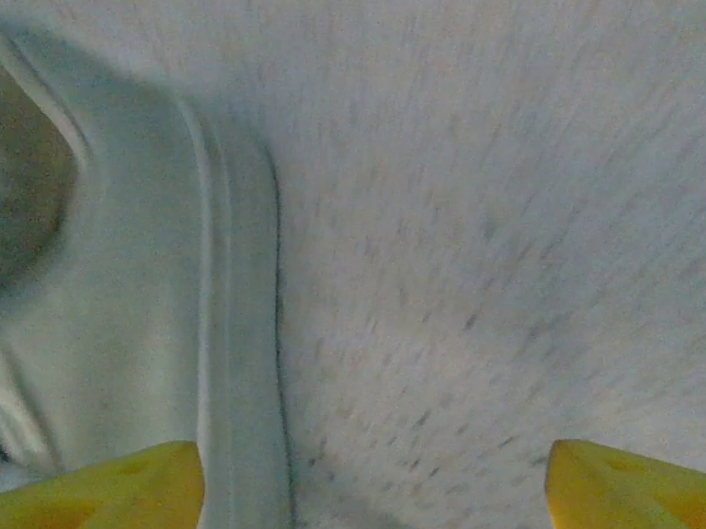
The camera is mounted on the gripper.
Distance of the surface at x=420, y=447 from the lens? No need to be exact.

Close to 16 cm.

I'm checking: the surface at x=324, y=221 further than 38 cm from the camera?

no

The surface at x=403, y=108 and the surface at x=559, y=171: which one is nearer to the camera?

The surface at x=559, y=171, by the look of it.

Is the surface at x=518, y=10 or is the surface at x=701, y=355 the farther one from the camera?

Farther: the surface at x=518, y=10

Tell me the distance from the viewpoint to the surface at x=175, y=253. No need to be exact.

The surface at x=175, y=253 sits about 15 cm away.

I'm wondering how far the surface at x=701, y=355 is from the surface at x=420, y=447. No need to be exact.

Looks like 9 cm.

